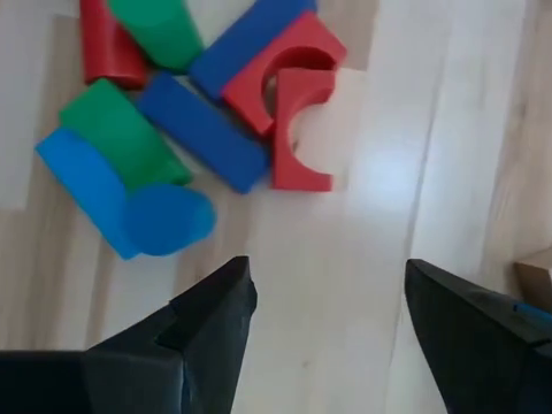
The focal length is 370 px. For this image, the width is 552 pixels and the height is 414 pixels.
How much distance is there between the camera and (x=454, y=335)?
0.077m

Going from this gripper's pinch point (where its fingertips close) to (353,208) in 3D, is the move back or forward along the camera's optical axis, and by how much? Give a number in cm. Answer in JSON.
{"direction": "forward", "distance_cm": 10.7}

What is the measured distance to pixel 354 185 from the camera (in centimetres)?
21.5

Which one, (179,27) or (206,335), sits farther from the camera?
(179,27)

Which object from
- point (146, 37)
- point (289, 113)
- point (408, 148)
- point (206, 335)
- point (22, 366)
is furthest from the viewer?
point (408, 148)

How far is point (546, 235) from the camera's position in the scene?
215mm

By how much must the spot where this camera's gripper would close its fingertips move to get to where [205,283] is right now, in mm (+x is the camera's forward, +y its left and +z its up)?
(-21, 33, 2)

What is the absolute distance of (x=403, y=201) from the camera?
21.5 cm

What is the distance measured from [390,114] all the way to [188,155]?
0.387 ft

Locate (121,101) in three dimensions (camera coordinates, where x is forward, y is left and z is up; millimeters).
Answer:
(192, 77, 53)

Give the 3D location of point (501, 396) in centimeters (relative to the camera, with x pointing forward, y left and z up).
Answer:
(6.3, -4.0, -3.3)

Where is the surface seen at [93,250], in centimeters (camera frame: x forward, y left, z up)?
(21.6, 10.2, -2.4)

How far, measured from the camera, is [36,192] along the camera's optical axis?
21.6 cm

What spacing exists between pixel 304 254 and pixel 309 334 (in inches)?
1.84

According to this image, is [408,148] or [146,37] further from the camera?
[408,148]

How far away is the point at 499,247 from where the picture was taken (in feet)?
0.707

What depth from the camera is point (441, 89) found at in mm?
213

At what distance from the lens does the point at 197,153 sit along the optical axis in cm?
20.0

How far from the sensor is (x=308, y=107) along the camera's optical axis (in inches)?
8.42

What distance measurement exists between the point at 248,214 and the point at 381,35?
0.419ft

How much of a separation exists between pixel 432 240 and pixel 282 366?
115 millimetres

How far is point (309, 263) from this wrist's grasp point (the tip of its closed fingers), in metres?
0.109

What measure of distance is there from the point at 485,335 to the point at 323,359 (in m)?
0.165

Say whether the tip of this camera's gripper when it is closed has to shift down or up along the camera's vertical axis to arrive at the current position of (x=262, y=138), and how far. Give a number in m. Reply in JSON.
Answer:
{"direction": "up", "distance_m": 0.055}

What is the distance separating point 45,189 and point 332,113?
0.167m

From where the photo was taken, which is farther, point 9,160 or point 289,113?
point 9,160

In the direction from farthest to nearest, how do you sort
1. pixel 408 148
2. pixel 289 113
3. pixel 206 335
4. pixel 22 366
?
pixel 408 148
pixel 289 113
pixel 206 335
pixel 22 366
